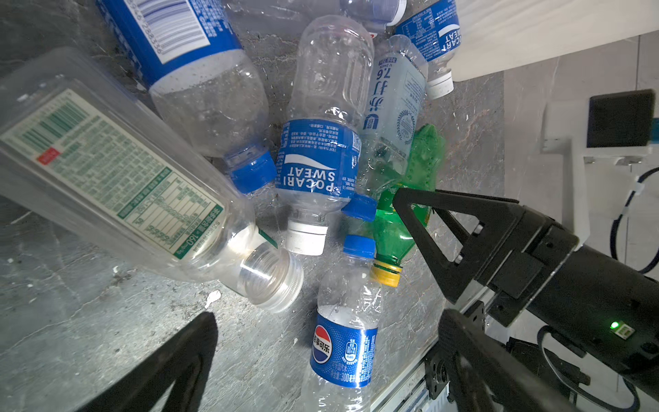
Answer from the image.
(1) How long would a straight line from the surface at <321, 307> to the Pepsi-labelled bottle at <345, 343> be?
Solution: 3.4 centimetres
(2) How long would a straight line from the green label at <117, 171> to the surface at <236, 363> be?
Solution: 16.5 centimetres
(3) How long would a straight line from the surface at <476, 51> to the surface at <341, 189> be?
Solution: 27.6 centimetres
(4) How long would a straight line from the surface at <331, 324> to the surface at <571, 37> be?
Solution: 36.3 centimetres
